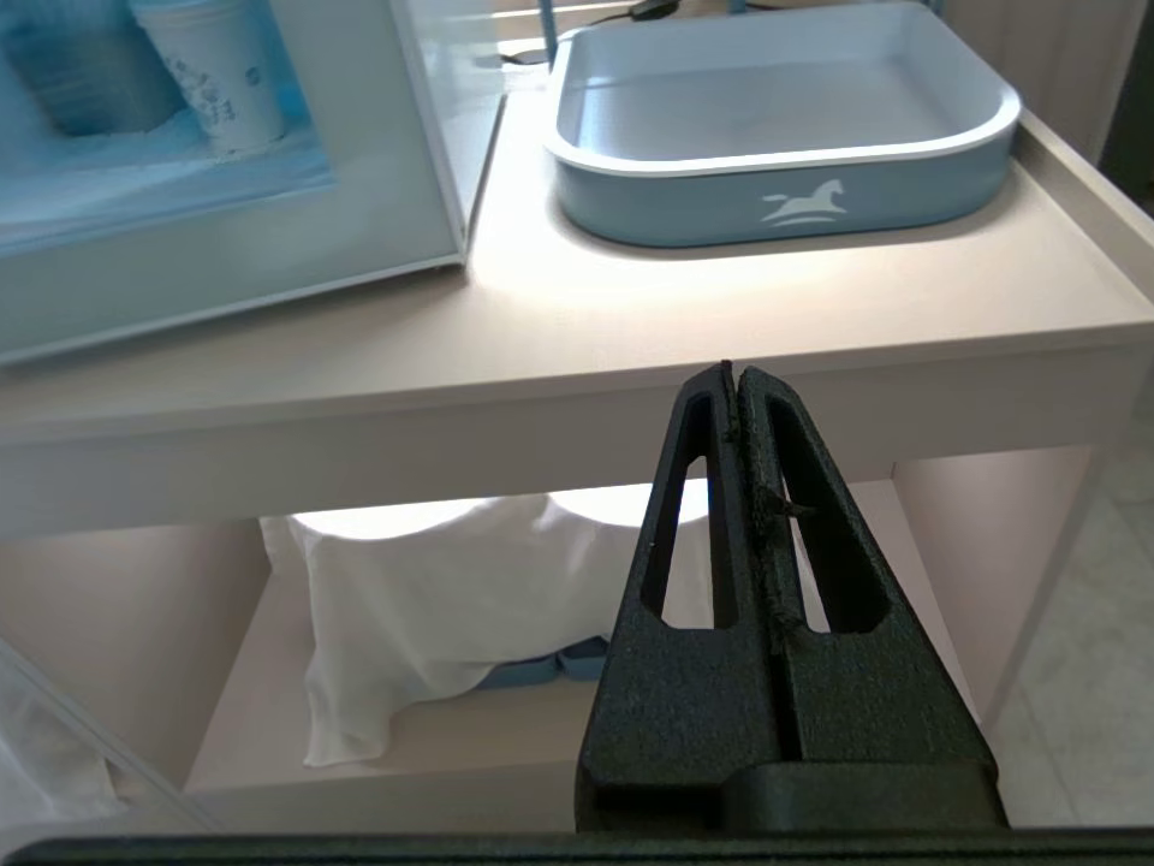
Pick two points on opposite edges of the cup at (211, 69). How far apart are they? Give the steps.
Actual span ~ 6.4 cm
Edges: (176, 80), (265, 54)
Span in pixels = sqrt((265 - 176)**2 + (80 - 54)**2) = 93 px
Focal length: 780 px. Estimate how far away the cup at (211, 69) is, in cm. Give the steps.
Distance = focal length * actual span / span in pixels = 780 * 6.4 / 93 = 53.7 cm
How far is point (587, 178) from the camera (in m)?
0.52
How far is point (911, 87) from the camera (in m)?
0.70
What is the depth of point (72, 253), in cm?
46.7
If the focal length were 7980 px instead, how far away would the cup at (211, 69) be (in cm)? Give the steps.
Distance = focal length * actual span / span in pixels = 7980 * 6.4 / 93 = 549.2 cm
